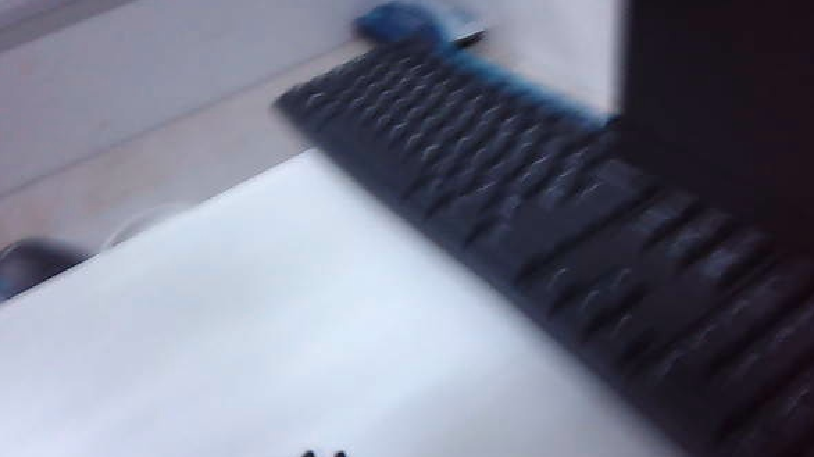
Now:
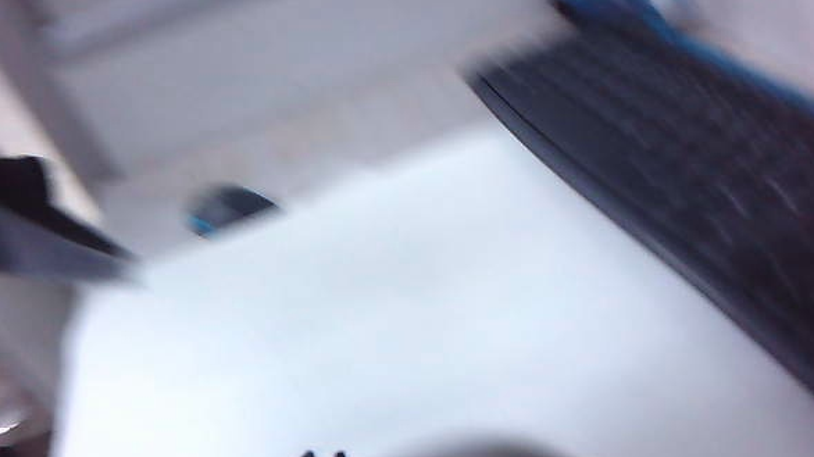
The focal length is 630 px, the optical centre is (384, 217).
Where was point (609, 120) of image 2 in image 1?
[401, 133]
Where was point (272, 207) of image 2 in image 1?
[76, 254]
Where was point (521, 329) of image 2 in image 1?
[326, 341]
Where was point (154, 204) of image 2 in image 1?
out of view
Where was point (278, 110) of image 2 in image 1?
[85, 153]
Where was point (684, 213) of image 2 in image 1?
[464, 210]
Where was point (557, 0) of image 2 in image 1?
[365, 30]
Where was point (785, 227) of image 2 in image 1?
[548, 212]
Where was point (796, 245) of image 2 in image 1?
[557, 227]
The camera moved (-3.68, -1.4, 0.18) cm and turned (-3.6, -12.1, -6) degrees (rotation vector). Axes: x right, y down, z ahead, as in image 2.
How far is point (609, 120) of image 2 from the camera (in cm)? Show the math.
Same point in image 1: (401, 133)
Lens distortion: small
Without the rotation = (401, 133) rotated by (3.6, 12.1, 6) degrees = (549, 99)
Disparity in x = 549 - 609 = -60 px
Pixels from centre = 549 - 384 = 165 px
Depth = (focal length · move right - pixels from centre · move ahead) / disparity = (630 · (-3.68) - 165 · 0.18) / (-60) = (-2318.4 - 29.7) / (-60) = -2348.1 / (-60) = 39.1 cm
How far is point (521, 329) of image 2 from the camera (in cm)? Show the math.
Same point in image 1: (326, 341)
Lens distortion: small
Without the rotation = (326, 341) rotated by (3.6, 12.1, 6) degrees = (449, 301)
Disparity in x = 449 - 521 = -72 px
Pixels from centre = 449 - 384 = 65 px
Depth = (focal length · move right - pixels from centre · move ahead) / disparity = (630 · (-3.68) - 65 · 0.18) / (-72) = (-2318.4 - 11.7) / (-72) = -2330.1 / (-72) = 32.4 cm
